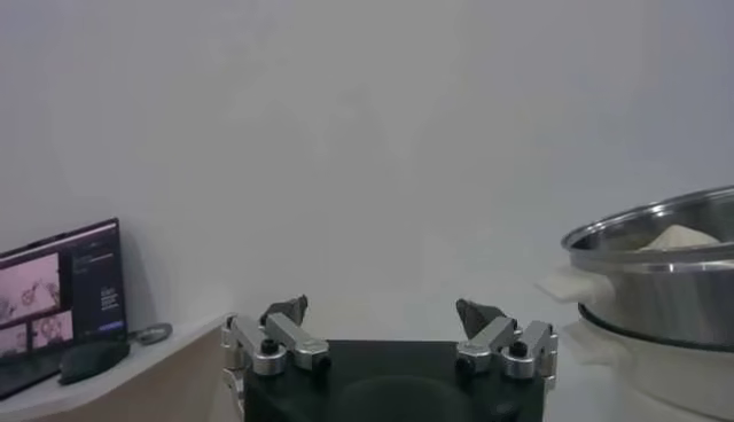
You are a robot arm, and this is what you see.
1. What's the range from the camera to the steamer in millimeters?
288 millimetres.
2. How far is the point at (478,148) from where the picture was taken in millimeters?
707 millimetres.
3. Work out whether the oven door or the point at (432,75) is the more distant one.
The camera can't see the oven door from here.
